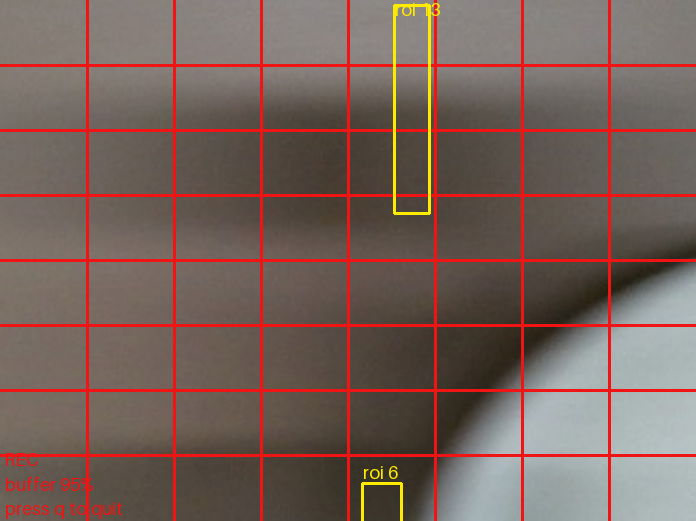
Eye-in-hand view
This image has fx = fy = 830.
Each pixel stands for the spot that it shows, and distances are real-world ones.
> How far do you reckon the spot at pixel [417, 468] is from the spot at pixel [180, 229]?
9.0 centimeters
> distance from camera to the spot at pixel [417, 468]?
22.3 centimeters
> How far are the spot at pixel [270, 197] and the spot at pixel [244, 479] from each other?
8.0 centimeters
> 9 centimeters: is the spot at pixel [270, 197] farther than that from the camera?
Yes
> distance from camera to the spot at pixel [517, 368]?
21.5 centimeters
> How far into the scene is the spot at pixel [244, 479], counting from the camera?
22.7 centimeters
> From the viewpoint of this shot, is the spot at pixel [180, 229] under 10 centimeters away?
No
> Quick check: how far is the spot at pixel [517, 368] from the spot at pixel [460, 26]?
8.5 centimeters
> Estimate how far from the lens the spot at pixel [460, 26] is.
19.8 centimeters
